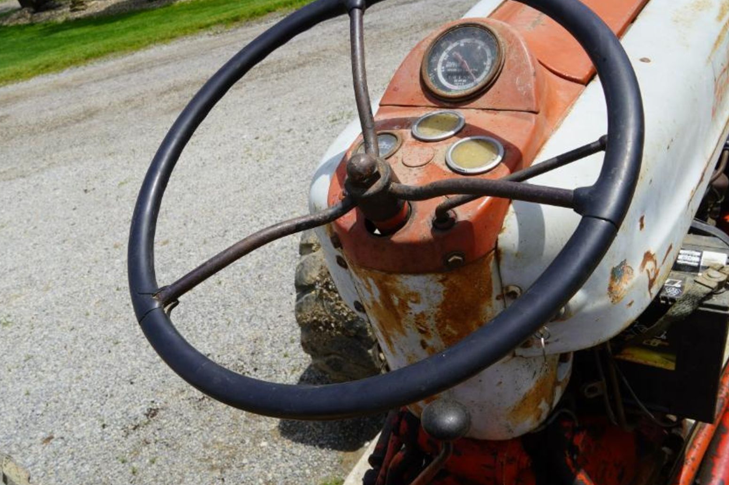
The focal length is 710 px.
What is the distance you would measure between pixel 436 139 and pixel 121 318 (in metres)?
2.90

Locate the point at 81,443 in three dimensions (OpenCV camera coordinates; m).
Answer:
(-1.16, 0.82, 2.92)

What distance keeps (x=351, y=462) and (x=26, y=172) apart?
4.45m

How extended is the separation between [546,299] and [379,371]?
1.85 metres

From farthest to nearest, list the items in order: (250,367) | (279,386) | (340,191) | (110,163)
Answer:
(110,163), (250,367), (340,191), (279,386)

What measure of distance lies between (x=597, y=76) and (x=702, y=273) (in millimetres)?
459

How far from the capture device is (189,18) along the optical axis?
1091cm

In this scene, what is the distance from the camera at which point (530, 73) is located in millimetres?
1244

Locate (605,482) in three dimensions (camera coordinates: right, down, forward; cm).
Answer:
(54, 54, 162)

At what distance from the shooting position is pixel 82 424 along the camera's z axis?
9.91ft

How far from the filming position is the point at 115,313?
12.2 feet

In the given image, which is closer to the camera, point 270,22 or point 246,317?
point 246,317

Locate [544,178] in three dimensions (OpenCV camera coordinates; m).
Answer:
(0.29, -0.10, 1.15)

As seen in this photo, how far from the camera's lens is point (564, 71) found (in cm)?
136

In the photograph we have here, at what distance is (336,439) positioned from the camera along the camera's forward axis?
2635mm

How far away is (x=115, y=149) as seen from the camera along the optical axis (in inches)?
230

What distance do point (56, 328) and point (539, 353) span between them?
3124 millimetres

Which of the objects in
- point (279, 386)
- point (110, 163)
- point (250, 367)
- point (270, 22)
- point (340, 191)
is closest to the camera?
point (279, 386)

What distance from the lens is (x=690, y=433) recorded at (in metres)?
1.73

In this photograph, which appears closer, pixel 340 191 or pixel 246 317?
pixel 340 191

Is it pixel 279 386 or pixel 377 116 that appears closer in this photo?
pixel 279 386

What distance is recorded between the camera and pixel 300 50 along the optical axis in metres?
7.50

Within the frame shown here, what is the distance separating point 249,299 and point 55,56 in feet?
26.5
